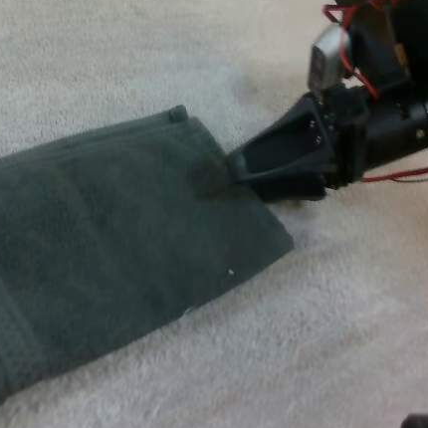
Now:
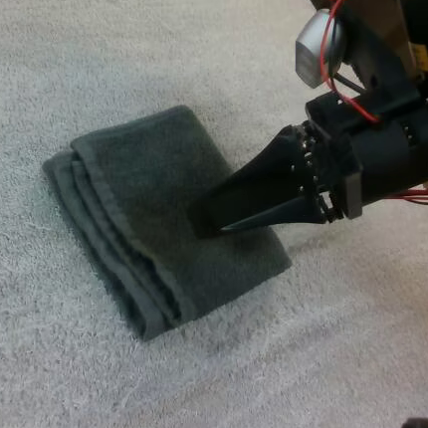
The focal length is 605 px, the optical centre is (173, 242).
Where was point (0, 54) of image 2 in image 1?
[31, 68]
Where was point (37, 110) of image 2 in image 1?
[67, 123]
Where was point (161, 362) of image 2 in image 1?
[192, 371]
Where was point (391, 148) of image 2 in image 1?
moved
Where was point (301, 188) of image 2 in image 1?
moved
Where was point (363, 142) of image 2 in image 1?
moved
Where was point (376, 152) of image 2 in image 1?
moved
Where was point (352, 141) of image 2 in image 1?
moved
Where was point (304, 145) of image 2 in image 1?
moved
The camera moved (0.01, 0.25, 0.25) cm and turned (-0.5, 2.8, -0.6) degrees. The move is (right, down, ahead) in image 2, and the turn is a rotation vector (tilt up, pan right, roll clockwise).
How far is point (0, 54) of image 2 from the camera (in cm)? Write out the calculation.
Match in image 1: (31, 68)
Lens distortion: small
With the camera's turn undone = (31, 68) rotated by (0.5, -2.8, 0.6) degrees = (1, 58)
Disparity in y = 58 − 54 = 4 px, too small to triangulate
Depth ≈ 40.6 cm
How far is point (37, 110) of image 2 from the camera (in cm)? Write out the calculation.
Match in image 1: (67, 123)
Lens distortion: small
With the camera's turn undone = (67, 123) rotated by (0.5, -2.8, 0.6) degrees = (37, 115)
Disparity in y = 115 − 110 = 5 px, too small to triangulate
Depth ≈ 40.2 cm
